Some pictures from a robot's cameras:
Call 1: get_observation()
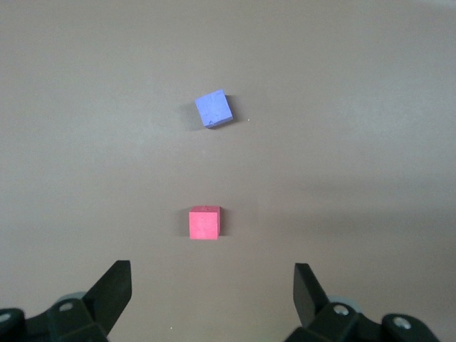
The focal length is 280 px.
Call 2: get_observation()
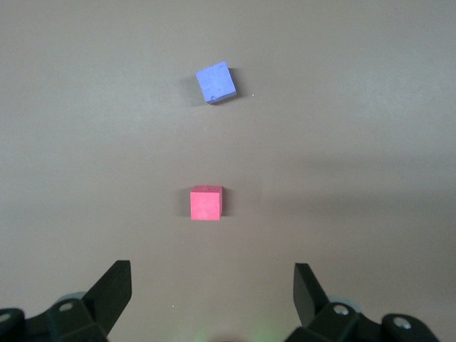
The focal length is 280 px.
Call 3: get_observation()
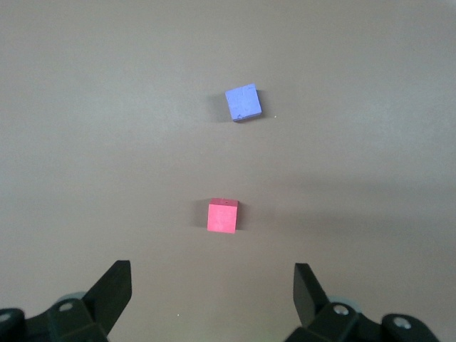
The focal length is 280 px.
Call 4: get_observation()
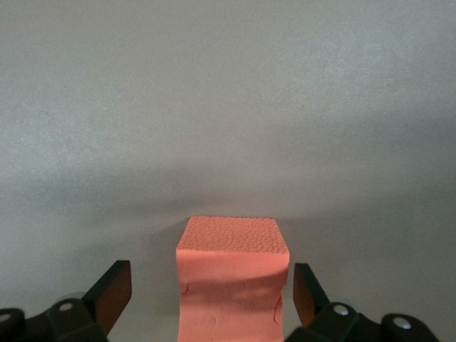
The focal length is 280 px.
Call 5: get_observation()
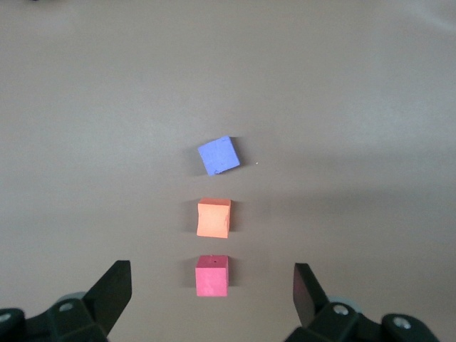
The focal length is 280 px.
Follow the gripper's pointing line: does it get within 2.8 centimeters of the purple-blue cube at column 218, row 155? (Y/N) N
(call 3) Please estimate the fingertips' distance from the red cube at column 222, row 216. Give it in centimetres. 41.9
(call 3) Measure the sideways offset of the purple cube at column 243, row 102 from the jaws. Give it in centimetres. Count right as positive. +3.6
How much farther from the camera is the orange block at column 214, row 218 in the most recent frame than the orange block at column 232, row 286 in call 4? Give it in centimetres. 38.0
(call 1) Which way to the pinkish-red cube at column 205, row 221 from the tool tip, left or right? left
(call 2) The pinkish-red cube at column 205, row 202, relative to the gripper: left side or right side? left
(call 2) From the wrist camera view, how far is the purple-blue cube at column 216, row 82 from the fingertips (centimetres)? 42.6
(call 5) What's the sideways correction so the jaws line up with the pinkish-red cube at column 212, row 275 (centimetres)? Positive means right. -2.6
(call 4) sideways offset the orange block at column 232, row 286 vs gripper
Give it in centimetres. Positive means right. +1.1
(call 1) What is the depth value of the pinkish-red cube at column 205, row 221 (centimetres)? 58.2
